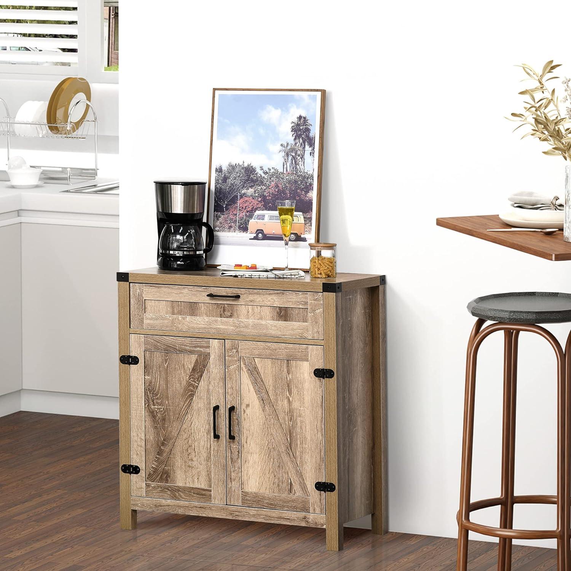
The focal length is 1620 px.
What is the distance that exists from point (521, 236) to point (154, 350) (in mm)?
1938

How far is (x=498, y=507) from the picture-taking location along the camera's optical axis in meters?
5.40

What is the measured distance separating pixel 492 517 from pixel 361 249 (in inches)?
39.3

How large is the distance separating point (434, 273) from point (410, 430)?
552 millimetres

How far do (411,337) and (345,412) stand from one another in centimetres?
44

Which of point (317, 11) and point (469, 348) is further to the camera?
point (317, 11)

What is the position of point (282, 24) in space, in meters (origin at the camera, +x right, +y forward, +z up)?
(-0.01, 5.57, 0.90)

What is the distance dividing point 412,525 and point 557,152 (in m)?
2.01

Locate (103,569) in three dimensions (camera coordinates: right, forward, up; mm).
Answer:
(-550, 4911, -860)

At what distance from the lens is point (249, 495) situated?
527 cm

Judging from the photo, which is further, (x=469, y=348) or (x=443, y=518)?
(x=443, y=518)

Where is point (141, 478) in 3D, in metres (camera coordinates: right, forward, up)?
(-0.49, 5.48, -0.65)

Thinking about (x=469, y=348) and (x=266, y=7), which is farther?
(x=266, y=7)

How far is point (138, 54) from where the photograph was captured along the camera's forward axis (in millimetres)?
5918

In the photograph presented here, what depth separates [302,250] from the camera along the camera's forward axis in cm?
551

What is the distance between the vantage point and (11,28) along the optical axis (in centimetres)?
894

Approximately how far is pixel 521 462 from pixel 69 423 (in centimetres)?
298

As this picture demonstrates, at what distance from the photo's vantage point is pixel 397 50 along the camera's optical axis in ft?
17.5

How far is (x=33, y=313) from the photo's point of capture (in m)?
7.76

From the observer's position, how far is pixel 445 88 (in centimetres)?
527

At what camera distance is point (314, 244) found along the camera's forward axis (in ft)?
17.1
